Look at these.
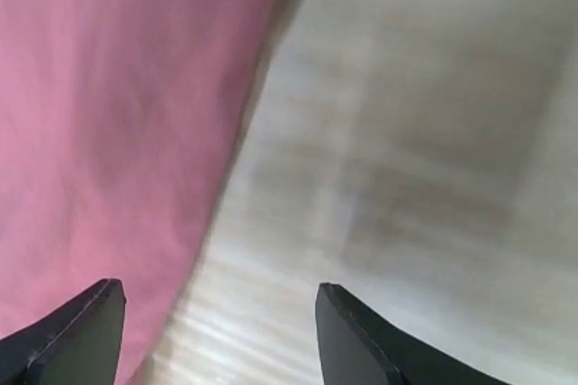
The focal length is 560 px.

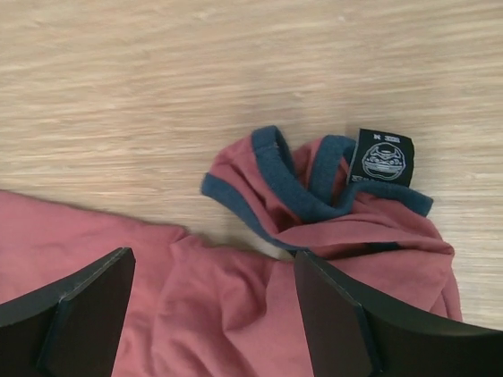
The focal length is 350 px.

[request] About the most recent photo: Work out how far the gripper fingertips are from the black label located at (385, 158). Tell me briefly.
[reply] Estimated at 13.9 centimetres.
